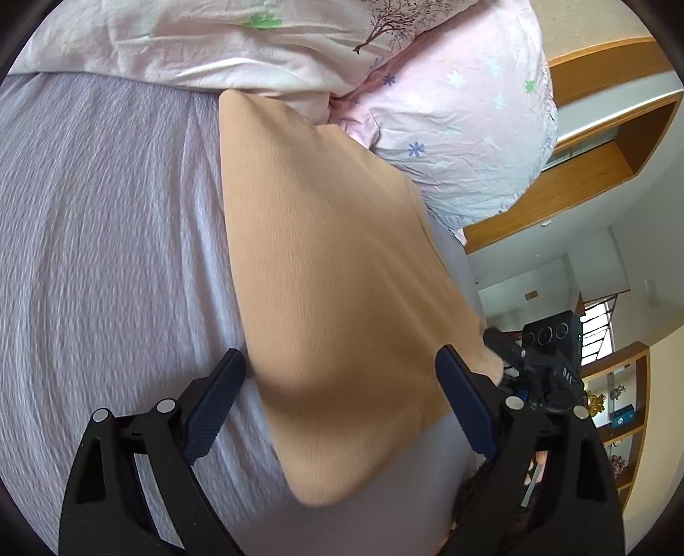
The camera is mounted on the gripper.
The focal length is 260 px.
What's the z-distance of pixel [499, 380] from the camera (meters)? 0.24 m
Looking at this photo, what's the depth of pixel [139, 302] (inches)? 3 in
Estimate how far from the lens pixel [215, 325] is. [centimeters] 10 cm
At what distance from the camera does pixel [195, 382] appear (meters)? 0.08 m
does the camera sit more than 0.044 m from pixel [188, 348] Yes
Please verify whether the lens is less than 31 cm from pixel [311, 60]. Yes
